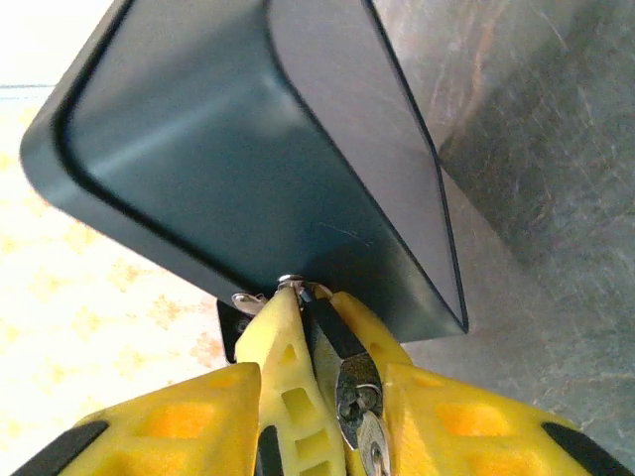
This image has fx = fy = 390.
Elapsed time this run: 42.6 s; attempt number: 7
Q1. Which object lies further away from the lens, the small silvery fitting at <289, 284> or the spot at pixel <502, 193>?
A1. spot at pixel <502, 193>

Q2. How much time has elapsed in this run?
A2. 42.6 s have elapsed in this run.

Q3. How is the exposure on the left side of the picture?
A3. Very bright and washed out.

Q4. Not the pixel distance, the real one: how far is the point at <248, 159> from the small silvery fitting at <289, 284>? (Unit: cm) Digits only.
A4. 5.0

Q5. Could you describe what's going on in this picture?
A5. Yellow gripper fingers reach in from the bottom and close around a small dark piece of hardware beside a dark, round-cornered box. The box has silvery fittings at its edge. A pale patterned surface lies to the left and a grey, streaky surface to the right.

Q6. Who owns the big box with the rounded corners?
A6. I can't tell from the photo who owns it.

